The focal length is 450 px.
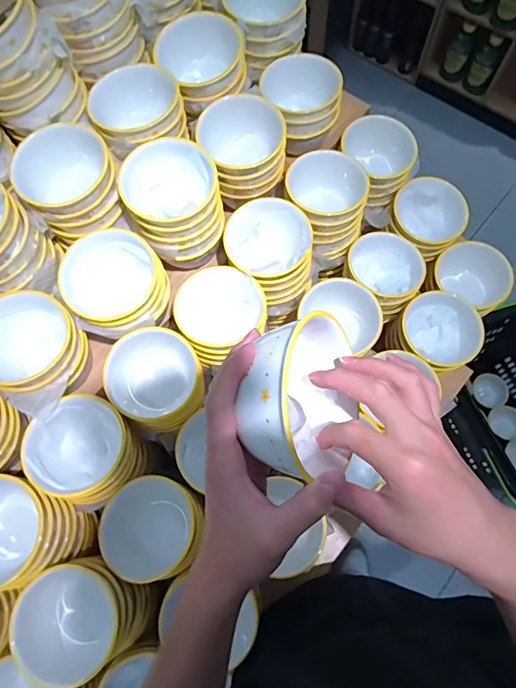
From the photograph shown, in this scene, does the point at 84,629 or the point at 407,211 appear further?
the point at 407,211

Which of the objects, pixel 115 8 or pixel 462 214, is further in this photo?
pixel 462 214

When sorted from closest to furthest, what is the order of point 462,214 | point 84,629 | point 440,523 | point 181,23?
point 440,523, point 84,629, point 181,23, point 462,214

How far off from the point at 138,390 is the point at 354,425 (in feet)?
1.241

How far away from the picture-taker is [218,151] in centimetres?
61.8

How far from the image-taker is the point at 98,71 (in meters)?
0.602

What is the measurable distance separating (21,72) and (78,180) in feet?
0.415

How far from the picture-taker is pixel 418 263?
70.4cm

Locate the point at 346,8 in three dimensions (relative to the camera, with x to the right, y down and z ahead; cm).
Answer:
(38.4, -145.4, 195.9)

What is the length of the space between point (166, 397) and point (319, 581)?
1.082 feet

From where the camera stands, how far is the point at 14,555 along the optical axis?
535 millimetres

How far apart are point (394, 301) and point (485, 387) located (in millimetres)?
1096

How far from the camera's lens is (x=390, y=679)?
1.086 ft

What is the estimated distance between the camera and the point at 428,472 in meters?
0.283

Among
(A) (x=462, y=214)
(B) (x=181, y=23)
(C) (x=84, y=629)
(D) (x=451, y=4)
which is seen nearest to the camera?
(C) (x=84, y=629)

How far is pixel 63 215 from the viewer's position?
1.766 ft

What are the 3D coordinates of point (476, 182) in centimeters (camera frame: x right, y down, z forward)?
(106.6, -78.7, 220.3)

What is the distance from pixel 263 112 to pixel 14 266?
383 millimetres

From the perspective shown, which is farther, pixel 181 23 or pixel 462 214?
pixel 462 214

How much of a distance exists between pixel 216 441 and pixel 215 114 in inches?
18.61

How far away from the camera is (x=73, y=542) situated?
0.561 m

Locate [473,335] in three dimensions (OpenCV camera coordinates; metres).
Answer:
(0.321, -0.012, 0.672)

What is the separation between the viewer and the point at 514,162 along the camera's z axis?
1.991 meters
